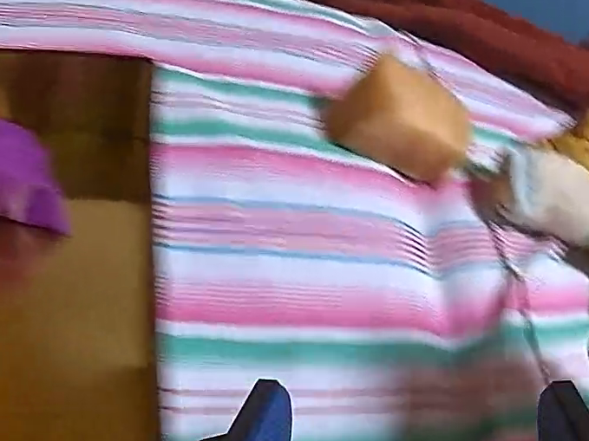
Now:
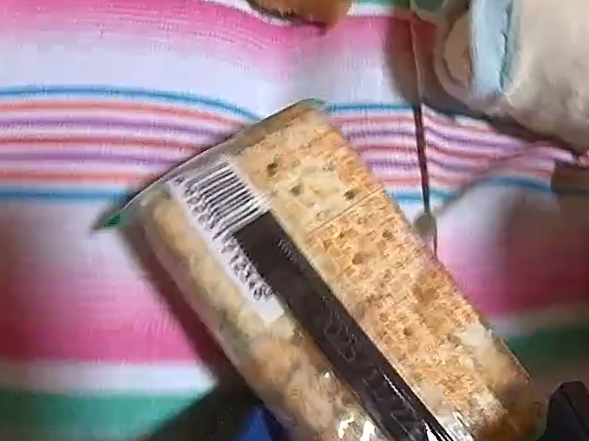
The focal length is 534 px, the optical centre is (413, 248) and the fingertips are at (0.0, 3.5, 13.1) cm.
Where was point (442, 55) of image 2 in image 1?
[497, 199]
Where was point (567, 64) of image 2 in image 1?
[561, 203]
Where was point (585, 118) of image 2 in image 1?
[571, 229]
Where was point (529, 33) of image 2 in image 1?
[542, 189]
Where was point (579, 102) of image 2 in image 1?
[568, 222]
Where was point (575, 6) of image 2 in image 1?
[562, 172]
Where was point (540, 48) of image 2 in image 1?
[548, 197]
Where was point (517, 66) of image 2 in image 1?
[537, 206]
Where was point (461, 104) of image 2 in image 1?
[511, 223]
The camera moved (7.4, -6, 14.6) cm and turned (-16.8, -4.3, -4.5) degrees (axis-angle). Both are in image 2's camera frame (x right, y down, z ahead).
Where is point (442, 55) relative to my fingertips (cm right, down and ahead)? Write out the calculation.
Match in image 1: (497, 199)
Lens distortion: small
Corrected for the turn = (497, 199) rotated by (16.8, 4.3, 4.5) degrees = (557, 39)
Parallax in x = 557 - 442 = 115 px
Pixels from centre = 557 - 413 = 144 px
Depth = (focal length · move right - pixels from centre · move ahead) / parallax = (534 · 7.4 - 144 · 14.6) / 115 = (3951.6 - 2102.4) / 115 = 1849.2 / 115 = 16.1 cm
Right of the camera ≈ 0.9 cm
Down from the camera ≈ -6.1 cm
From the fingertips = (right, down, depth) - fingertips = (0.9, -6.1, 16.1) - (0.0, 3.5, 13.1) = (0.9, -9.6, 3.0) cm
Would closing now pinch that exact spot? no
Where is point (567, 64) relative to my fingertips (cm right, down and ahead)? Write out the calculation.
Match in image 1: (561, 203)
Lens distortion: large, but it has little effect on this depth
Corrected for the turn = (561, 203) rotated by (16.8, 4.3, 4.5) degrees = (627, 48)
Parallax in x = 627 - 567 = 60 px
Pixels from centre = 627 - 413 = 214 px
Depth = (focal length · move right - pixels from centre · move ahead) / parallax = (534 · 7.4 - 214 · 14.6) / 60 = (3951.6 - 3124.4) / 60 = 827.2 / 60 = 13.8 cm
Right of the camera ≈ 4.3 cm
Down from the camera ≈ -5.1 cm
From the fingertips = (right, down, depth) - fingertips = (4.3, -5.1, 13.8) - (0.0, 3.5, 13.1) = (4.3, -8.6, 0.7) cm
Would closing now pinch that exact spot? no
